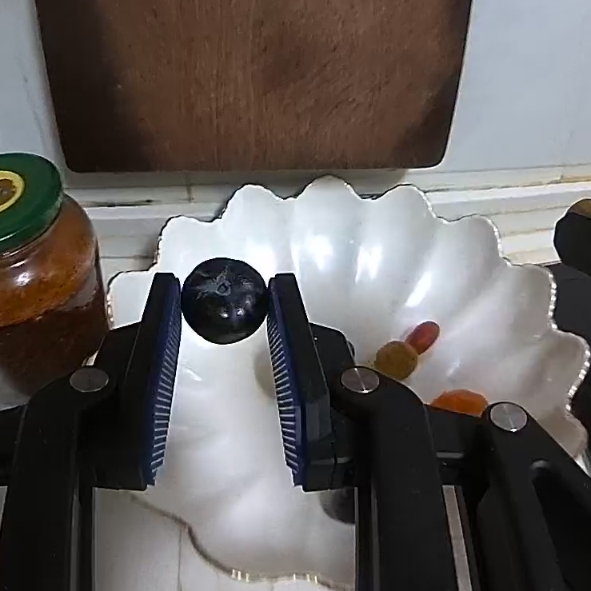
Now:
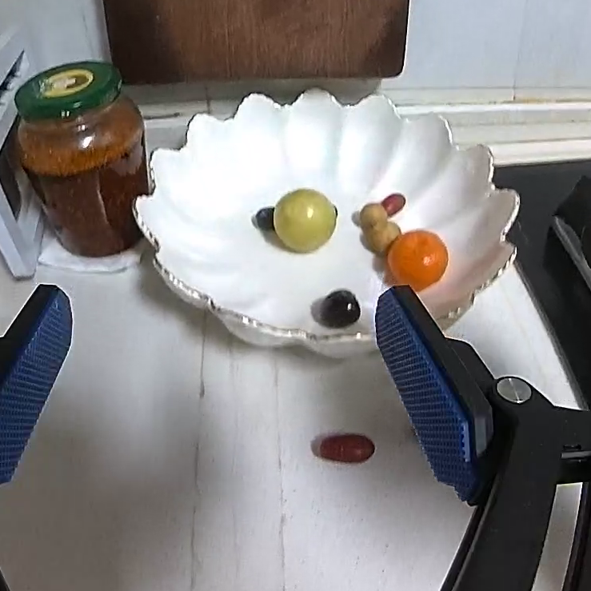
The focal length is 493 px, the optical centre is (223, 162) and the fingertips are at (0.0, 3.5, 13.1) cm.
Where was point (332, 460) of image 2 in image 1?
out of view
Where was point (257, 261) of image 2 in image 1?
[245, 418]
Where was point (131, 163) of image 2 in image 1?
[83, 296]
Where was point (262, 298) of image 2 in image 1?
[252, 480]
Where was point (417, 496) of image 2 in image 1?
out of view
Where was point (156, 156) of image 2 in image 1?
[115, 284]
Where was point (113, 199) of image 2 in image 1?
[58, 348]
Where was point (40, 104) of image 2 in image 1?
out of view
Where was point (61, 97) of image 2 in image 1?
out of view
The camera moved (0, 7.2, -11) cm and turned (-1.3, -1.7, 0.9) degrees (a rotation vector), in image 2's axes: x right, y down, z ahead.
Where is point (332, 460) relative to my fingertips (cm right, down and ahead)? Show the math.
Same point in image 1: out of view, so can't triangulate
Depth by eye ≈ 24.3 cm
Right of the camera ≈ 6.3 cm
Down from the camera ≈ 17.3 cm
From the fingertips = (right, down, depth) − fingertips = (6.3, 17.3, 24.3) − (0.0, 3.5, 13.1) = (6.3, 13.8, 11.2) cm
Between the fingers? no
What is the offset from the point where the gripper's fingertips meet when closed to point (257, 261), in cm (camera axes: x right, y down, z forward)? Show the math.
Same point in image 1: (245, 418)
Lens distortion: too large to triangulate
Depth by eye ≈ 38.0 cm
Right of the camera = (x − centre x) × depth ÷ focal length = (257 − 223) × 38.0 ÷ 493 = 2.6 cm
Down from the camera = (y − centre y) × depth ÷ focal length = (261 − 162) × 38.0 ÷ 493 = 7.6 cm
From the fingertips = (right, down, depth) − fingertips = (2.6, 7.6, 38.0) − (0.0, 3.5, 13.1) = (2.6, 4.1, 24.9) cm
Between the fingers? no
